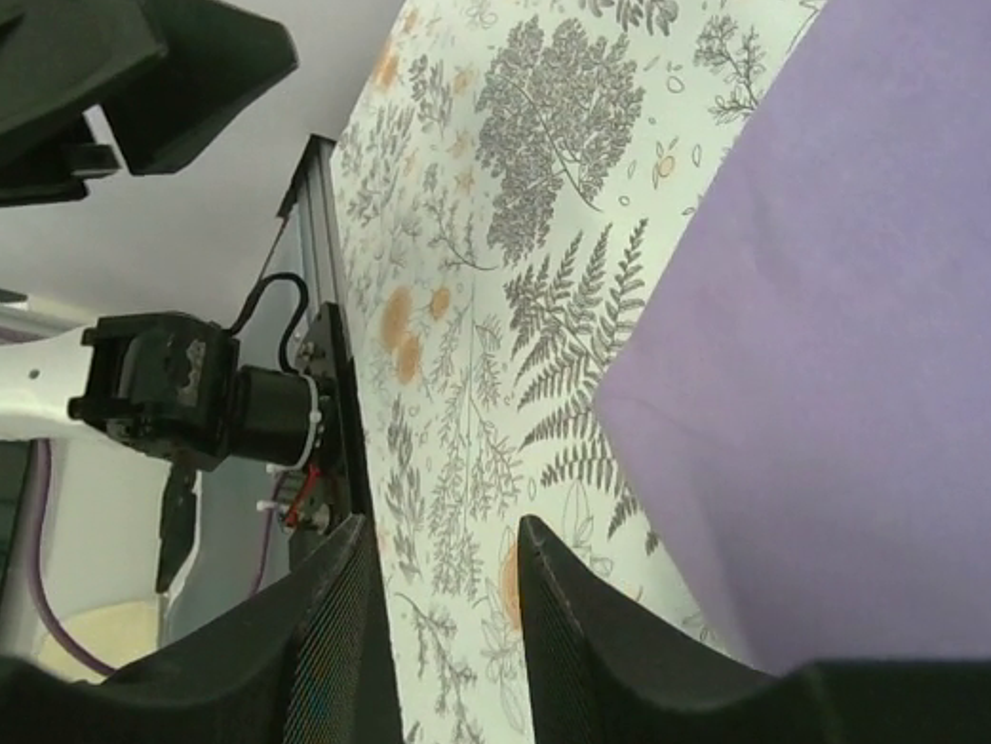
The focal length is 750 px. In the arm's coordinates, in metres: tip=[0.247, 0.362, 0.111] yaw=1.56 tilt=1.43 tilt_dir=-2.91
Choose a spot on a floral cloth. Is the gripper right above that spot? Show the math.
Floral cloth: at (548, 117)
Going straight down, the gripper lands at: (712, 578)
Offset right in the picture ~ -0.068 m
Offset up in the picture ~ 0.228 m
Picture right, in the arm's axes = (cos(yaw), sin(yaw)) = (cos(1.56), sin(1.56)) = (0.011, 1.000)
Picture up, in the arm's axes = (-sin(yaw), cos(yaw)) = (-1.000, 0.011)
Move = offset right * picture right + offset up * picture up = -0.068 * (0.011, 1.000) + 0.228 * (-1.000, 0.011) = (-0.229, -0.065) m
Target = tip + move = (0.247, 0.362) + (-0.229, -0.065) = (0.018, 0.297) m
Length of the move = sqrt((-0.229)**2 + (-0.065)**2) = 0.238 m
Lined up (within 0.02 m)? 0.238 >= 0.02, so no
